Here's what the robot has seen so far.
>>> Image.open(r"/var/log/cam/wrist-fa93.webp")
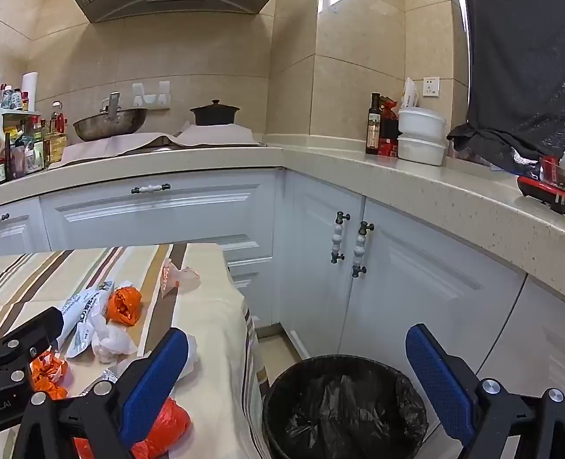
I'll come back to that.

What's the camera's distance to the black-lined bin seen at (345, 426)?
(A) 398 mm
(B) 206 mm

A

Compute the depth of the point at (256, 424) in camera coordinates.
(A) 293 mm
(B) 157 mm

A

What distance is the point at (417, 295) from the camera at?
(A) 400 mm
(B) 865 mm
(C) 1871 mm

A

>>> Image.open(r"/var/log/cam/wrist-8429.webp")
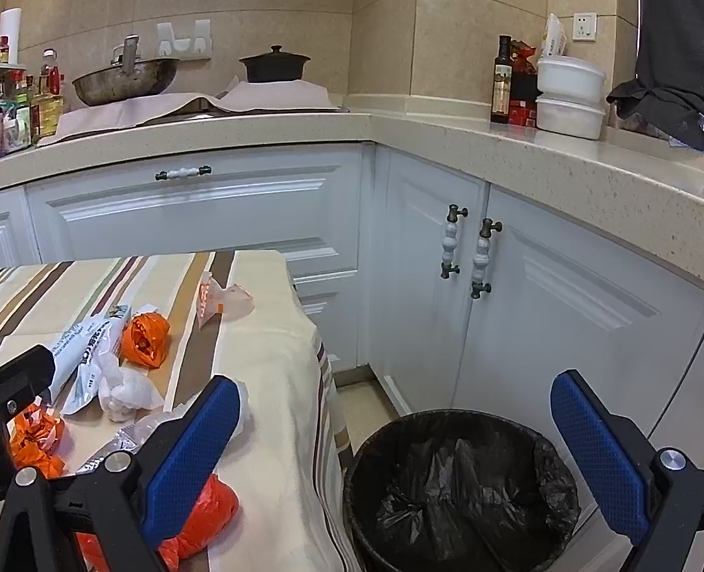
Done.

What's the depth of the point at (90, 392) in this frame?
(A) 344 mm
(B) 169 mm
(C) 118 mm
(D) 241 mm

D

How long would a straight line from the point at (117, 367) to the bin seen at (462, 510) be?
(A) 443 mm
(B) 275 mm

A

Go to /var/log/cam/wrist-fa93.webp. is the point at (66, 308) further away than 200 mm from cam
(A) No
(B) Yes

B

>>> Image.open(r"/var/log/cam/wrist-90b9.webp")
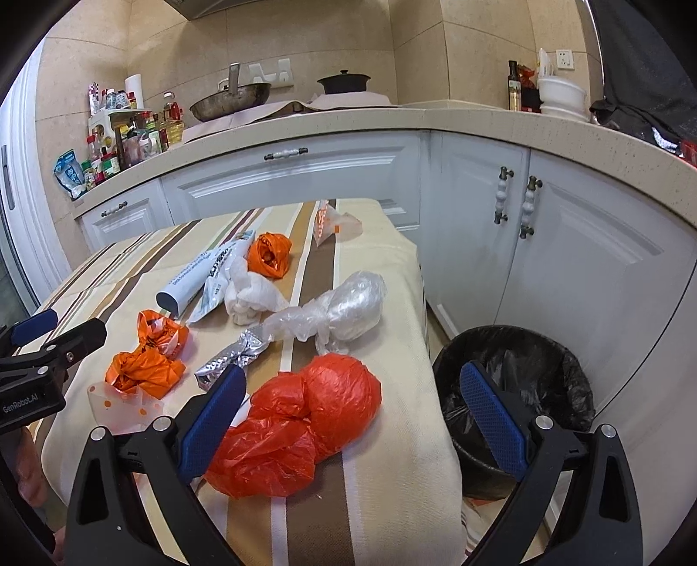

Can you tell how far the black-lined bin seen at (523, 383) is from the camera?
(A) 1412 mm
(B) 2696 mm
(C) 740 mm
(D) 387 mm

D

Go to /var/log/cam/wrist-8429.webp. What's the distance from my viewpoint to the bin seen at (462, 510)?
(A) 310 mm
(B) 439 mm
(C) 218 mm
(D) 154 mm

B

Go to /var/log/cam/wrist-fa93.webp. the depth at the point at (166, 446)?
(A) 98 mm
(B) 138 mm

B

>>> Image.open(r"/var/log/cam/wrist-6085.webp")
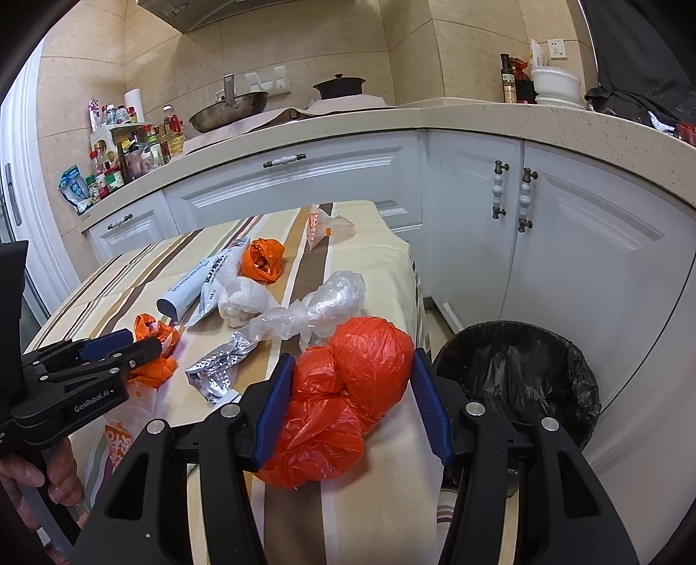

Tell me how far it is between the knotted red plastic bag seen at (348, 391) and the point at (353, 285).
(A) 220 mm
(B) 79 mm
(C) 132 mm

B

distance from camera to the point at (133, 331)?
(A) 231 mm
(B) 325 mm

A

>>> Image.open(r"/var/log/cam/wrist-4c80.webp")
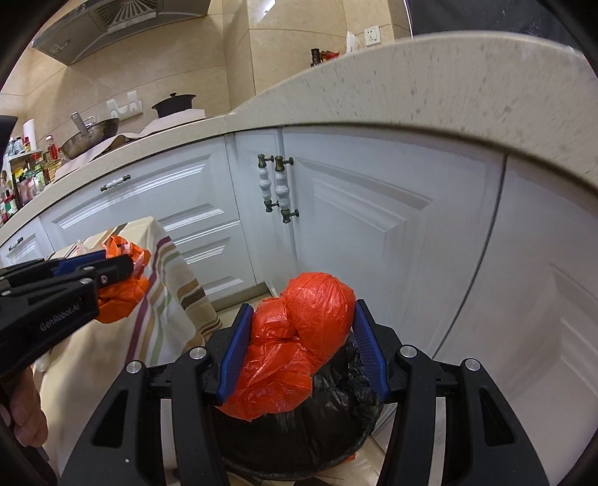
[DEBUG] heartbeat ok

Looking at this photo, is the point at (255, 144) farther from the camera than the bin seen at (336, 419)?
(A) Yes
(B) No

A

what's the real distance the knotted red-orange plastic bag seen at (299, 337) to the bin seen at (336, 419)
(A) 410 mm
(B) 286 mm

B

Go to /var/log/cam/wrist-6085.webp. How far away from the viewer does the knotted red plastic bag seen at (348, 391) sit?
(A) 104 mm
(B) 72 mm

A

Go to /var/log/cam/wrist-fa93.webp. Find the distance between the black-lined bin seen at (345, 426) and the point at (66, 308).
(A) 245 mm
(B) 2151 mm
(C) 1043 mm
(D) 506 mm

D

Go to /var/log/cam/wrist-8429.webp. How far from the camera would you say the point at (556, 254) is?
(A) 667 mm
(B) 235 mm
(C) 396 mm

C

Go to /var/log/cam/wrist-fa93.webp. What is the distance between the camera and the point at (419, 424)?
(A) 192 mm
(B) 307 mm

B

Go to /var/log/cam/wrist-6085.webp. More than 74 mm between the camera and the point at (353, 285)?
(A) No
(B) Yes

B

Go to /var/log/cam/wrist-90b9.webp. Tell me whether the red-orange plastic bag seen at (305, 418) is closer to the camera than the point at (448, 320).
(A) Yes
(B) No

A

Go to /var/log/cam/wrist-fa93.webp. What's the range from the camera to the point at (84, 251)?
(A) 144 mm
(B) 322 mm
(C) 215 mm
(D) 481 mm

D

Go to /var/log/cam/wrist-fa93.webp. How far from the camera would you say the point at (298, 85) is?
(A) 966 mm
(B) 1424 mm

A

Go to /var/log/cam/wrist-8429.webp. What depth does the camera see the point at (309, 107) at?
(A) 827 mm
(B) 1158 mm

A

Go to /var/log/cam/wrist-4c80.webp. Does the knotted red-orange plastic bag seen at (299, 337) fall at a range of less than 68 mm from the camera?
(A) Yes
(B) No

B

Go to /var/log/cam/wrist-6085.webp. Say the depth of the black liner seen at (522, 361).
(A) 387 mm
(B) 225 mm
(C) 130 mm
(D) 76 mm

A

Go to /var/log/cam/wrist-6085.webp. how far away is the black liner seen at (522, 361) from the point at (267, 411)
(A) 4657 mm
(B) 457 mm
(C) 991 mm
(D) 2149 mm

B

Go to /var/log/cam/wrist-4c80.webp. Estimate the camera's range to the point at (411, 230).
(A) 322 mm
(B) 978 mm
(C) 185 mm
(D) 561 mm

C

